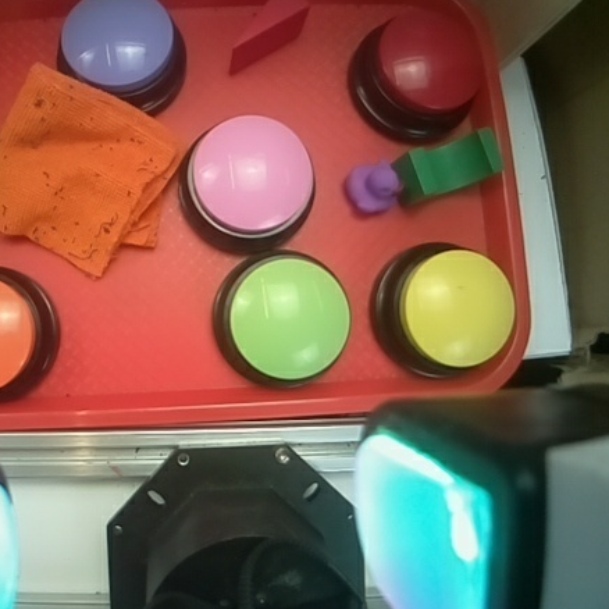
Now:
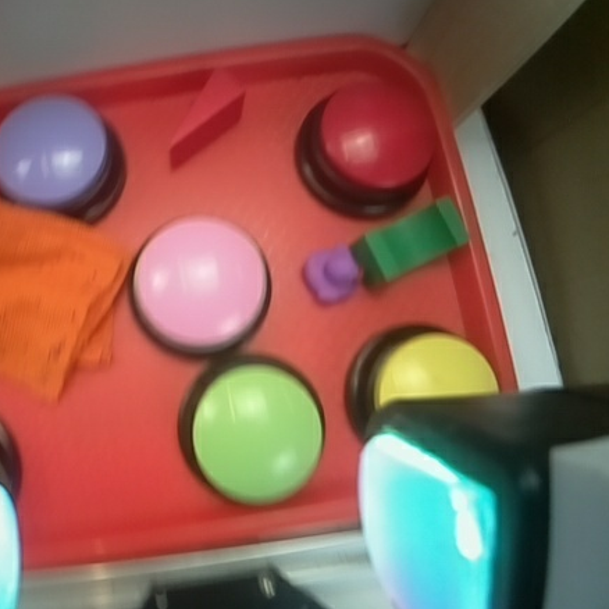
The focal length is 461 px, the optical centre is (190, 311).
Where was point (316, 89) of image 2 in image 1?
[374, 17]
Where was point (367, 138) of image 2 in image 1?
[420, 64]
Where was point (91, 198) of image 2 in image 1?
[152, 88]
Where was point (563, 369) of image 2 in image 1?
[572, 308]
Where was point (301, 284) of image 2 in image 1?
[341, 194]
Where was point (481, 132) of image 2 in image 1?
[522, 79]
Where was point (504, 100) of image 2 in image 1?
[544, 54]
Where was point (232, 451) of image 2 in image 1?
[264, 333]
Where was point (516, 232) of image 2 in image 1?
[544, 177]
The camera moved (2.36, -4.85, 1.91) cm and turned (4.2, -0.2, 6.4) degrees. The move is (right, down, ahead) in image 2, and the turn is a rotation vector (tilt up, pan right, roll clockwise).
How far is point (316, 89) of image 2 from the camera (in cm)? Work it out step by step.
Match in image 1: (374, 17)
Lens distortion: too large to triangulate
Estimated depth: about 31.2 cm
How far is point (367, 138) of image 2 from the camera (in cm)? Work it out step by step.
Match in image 1: (420, 64)
Lens distortion: too large to triangulate
Estimated depth: about 26.9 cm
